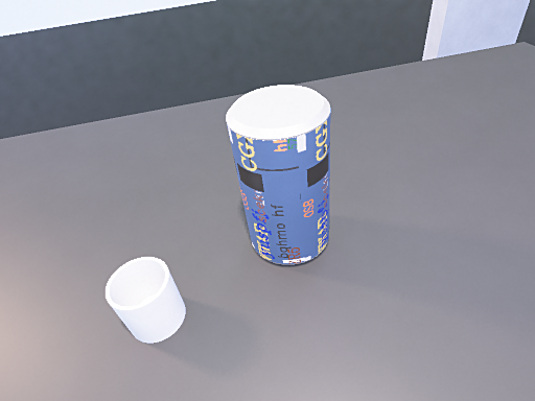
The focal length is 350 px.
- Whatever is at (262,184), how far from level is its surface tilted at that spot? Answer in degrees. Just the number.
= 90
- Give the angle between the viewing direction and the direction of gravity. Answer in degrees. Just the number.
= 49
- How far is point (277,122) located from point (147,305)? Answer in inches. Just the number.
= 5
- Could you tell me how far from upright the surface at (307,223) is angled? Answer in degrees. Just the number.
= 0
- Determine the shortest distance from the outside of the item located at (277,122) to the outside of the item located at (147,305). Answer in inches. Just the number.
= 3
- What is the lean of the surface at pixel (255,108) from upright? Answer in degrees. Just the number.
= 90
